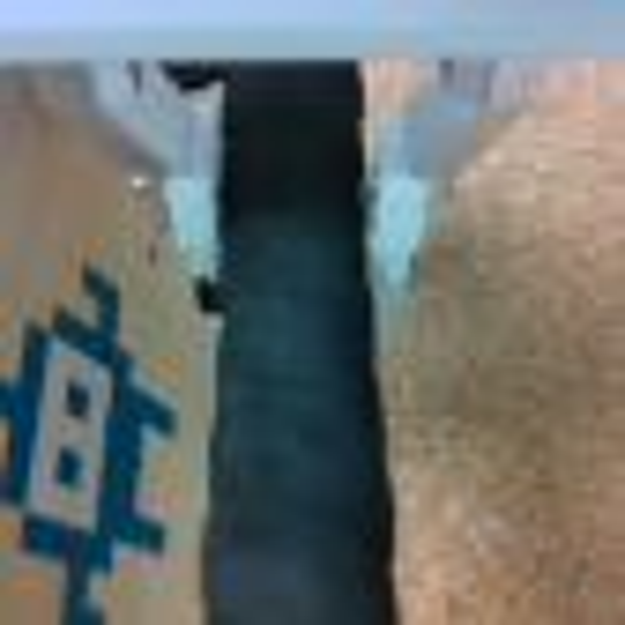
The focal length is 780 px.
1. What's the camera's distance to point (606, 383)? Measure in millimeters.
245 mm
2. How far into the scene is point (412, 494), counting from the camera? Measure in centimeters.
25.2 cm
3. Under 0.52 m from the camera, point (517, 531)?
yes
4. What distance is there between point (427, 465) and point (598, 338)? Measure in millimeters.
68 mm
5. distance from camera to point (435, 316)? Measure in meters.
0.275 m
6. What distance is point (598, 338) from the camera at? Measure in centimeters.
25.2 cm
